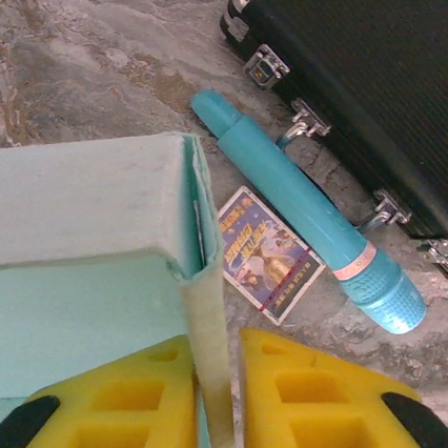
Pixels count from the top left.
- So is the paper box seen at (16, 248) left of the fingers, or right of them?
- left
